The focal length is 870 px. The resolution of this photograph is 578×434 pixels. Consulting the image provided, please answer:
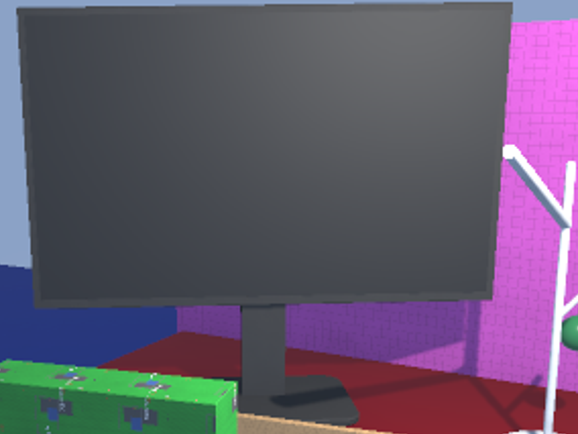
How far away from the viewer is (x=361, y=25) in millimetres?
1047

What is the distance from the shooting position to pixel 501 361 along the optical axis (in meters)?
1.213

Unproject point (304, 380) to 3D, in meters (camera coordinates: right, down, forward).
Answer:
(0.021, 0.220, 1.169)

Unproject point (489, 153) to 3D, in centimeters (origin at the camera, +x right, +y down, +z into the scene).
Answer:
(23.8, -7.3, 108.8)

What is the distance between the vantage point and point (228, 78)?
1035 mm

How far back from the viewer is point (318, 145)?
1059mm

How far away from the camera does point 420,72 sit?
3.489 feet

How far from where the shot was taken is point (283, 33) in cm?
103.7

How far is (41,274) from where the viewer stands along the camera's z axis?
103.6cm

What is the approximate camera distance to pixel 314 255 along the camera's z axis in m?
1.077

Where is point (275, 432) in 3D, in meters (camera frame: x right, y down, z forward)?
(-0.012, 0.211, 0.839)

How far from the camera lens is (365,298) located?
1093 millimetres
